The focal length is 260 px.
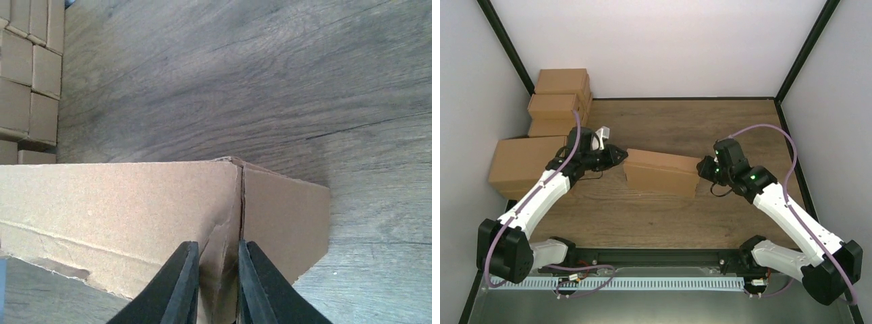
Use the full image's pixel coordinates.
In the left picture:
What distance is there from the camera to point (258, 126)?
0.970 ft

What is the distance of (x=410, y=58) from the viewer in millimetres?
225

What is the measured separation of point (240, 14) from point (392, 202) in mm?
269

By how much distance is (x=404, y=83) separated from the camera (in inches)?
8.88

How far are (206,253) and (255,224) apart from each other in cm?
2.5

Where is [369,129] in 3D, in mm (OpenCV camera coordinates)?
(140, -30, 236)

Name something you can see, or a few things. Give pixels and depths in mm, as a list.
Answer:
- cartons [28, 59]: 502 mm
- box [122, 203]: 125 mm

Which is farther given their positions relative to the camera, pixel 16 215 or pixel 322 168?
pixel 322 168

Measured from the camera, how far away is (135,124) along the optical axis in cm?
40.8

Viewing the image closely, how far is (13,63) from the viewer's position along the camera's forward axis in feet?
1.575

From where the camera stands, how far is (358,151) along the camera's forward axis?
9.42 inches

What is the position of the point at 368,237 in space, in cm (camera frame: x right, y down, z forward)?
(13.5, 6.6, 22.8)

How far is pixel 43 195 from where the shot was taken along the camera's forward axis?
16.6cm

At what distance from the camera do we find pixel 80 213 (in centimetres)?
14.1

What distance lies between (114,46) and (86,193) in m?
0.402

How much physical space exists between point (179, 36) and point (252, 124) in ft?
0.610

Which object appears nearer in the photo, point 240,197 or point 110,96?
point 240,197

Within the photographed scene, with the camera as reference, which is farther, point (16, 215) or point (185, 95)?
point (185, 95)
